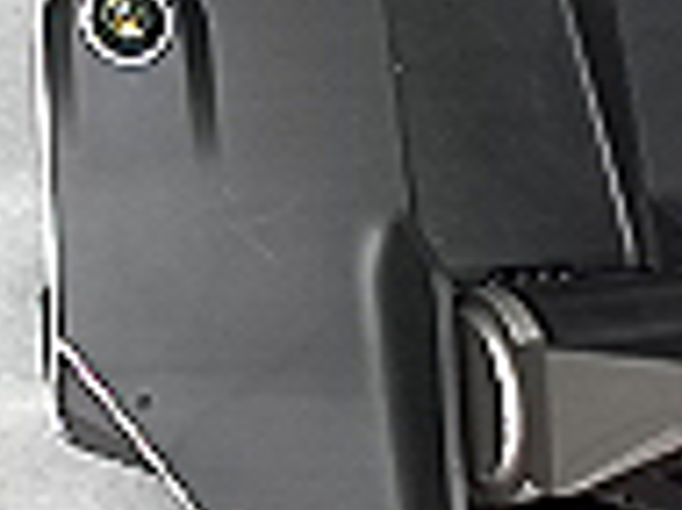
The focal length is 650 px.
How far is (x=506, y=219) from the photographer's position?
49.0cm

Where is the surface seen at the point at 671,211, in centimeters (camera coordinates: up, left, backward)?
(3.2, -24.9, -48.9)

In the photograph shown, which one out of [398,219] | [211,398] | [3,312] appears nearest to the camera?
[211,398]

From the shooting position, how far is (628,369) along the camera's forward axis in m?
0.293

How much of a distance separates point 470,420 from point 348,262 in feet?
0.405

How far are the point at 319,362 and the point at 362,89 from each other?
0.609ft

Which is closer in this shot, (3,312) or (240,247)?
(240,247)

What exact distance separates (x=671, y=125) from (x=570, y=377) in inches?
11.09

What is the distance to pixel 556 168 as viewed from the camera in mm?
510

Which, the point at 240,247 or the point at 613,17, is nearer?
the point at 240,247

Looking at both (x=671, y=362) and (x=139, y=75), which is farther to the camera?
(x=139, y=75)

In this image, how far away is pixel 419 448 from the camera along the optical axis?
15.67 inches

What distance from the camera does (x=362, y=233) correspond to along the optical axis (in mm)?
427

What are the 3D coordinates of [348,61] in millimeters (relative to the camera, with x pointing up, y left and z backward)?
(132, -5, -445)

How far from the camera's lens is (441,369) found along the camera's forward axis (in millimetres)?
384

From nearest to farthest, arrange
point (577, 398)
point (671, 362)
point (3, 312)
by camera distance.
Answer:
1. point (671, 362)
2. point (577, 398)
3. point (3, 312)

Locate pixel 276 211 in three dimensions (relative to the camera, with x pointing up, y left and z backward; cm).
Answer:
(2.8, 4.1, -41.9)

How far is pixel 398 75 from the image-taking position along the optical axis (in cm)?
49.4

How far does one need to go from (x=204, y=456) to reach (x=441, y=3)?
38.4 cm

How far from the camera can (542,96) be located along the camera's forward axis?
524mm

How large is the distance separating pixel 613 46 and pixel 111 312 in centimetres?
42.4

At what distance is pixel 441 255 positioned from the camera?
1.536 ft

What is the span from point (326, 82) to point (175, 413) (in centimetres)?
23.4
